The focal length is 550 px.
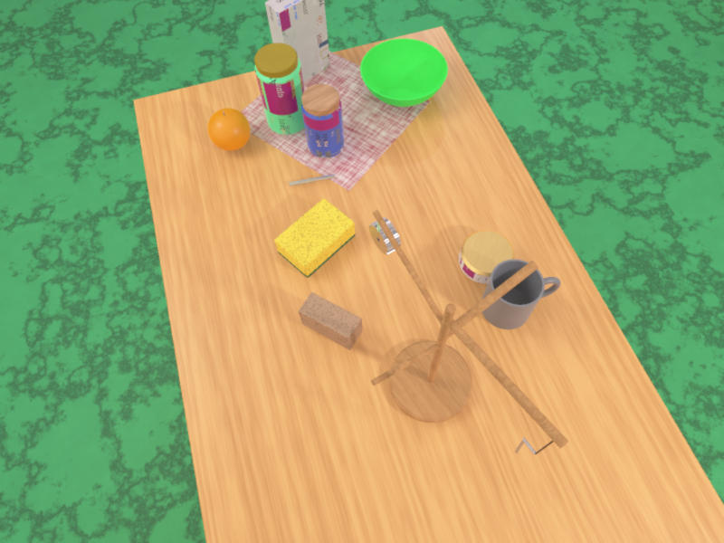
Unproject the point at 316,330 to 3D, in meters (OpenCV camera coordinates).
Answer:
(-0.070, 0.091, 0.850)

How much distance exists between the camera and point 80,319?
1.545 m

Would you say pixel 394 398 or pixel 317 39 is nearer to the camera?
pixel 394 398

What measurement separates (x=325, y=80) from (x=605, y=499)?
0.880m

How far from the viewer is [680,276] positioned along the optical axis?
1.564 m

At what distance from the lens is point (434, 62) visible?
1.077 m

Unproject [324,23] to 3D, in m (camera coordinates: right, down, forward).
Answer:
(-0.071, -0.467, 1.040)

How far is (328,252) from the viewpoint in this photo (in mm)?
894

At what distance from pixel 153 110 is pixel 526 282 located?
2.556 feet

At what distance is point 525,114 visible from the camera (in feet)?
6.128

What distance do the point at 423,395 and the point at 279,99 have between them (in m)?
0.558

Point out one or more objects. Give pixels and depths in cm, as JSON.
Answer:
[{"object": "box", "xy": [330, 320], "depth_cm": 80.9}, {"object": "can", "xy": [483, 254], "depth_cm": 87.3}, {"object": "jar", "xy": [281, 87], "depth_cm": 93.6}]

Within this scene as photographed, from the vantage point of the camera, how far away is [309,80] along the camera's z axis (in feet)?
3.649

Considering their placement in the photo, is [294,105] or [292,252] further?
[294,105]

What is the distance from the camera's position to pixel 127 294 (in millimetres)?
1579

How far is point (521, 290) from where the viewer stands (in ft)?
2.854

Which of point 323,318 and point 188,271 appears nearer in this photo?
point 323,318

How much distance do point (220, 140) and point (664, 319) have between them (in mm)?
1250
